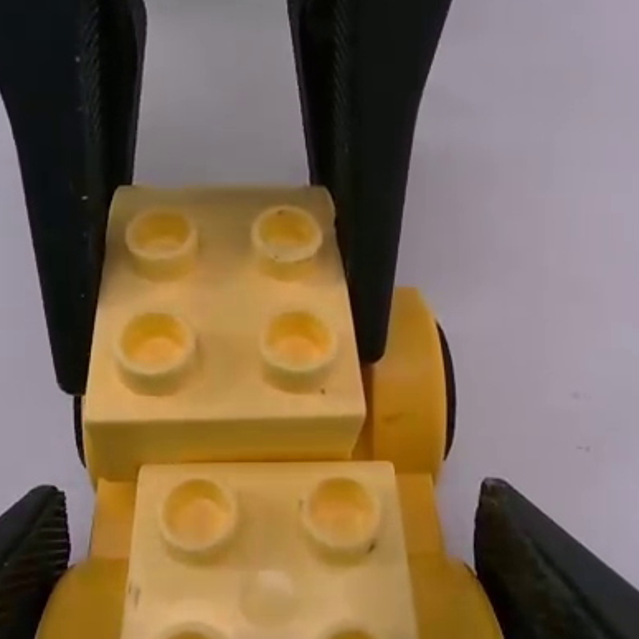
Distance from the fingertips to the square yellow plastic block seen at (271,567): 0.026 m.
